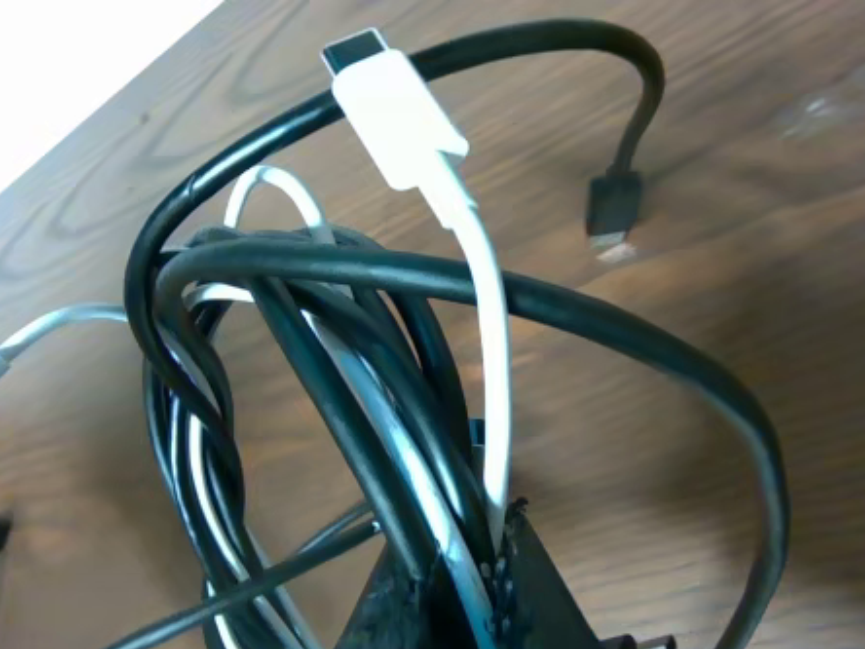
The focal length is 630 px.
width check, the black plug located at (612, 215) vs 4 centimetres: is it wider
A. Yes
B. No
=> B
